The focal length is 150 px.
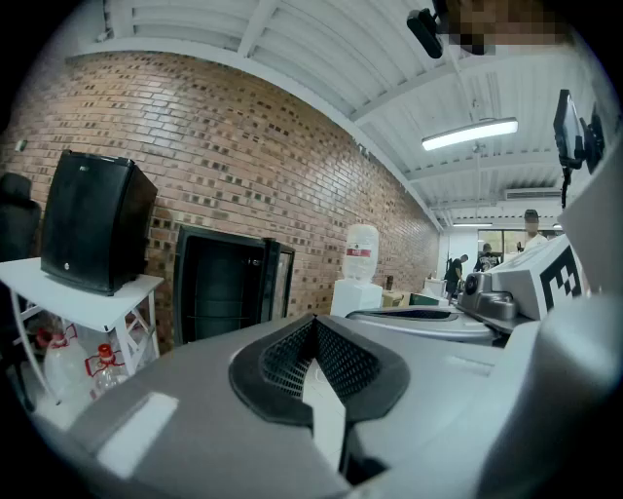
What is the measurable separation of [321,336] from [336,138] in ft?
5.607

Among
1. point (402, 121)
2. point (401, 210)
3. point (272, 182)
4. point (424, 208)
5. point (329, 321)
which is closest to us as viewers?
point (329, 321)

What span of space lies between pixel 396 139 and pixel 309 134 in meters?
1.629

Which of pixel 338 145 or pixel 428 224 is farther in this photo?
pixel 428 224

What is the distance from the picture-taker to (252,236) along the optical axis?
0.906 meters

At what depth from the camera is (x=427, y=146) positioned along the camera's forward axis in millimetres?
1309

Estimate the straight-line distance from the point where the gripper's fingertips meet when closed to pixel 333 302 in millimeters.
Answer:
1092

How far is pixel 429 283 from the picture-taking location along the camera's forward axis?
3307 mm

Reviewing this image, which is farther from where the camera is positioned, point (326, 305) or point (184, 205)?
point (326, 305)

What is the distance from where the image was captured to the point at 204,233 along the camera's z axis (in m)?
0.463

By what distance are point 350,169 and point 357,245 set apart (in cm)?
90.7

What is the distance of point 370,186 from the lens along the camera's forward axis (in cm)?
165.3

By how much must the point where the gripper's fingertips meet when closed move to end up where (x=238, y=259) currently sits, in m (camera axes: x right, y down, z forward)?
(-0.446, 0.020, 0.693)

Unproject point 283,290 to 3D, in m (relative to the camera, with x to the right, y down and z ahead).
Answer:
(-0.184, 0.276, 0.897)

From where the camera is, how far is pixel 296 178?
1072 mm

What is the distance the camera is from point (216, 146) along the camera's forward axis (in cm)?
72.1

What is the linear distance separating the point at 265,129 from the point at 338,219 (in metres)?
0.971

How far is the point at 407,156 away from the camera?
82.19 inches

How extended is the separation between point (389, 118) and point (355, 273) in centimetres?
207.2

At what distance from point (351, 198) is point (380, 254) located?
85.0 cm

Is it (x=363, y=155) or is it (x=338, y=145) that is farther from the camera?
(x=363, y=155)

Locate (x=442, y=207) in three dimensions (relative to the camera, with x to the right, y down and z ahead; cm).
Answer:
(350.2, -108.8, 314.0)

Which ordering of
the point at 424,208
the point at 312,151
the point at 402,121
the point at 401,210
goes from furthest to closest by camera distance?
1. the point at 424,208
2. the point at 401,210
3. the point at 402,121
4. the point at 312,151

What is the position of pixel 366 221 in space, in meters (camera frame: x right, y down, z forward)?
(0.613, -0.293, 1.612)

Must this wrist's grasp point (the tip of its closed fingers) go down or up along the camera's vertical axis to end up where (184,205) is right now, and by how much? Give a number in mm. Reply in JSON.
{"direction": "up", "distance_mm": 291}

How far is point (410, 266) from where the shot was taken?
2.570m

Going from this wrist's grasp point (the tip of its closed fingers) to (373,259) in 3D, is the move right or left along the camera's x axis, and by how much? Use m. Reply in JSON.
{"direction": "right", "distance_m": 0.441}
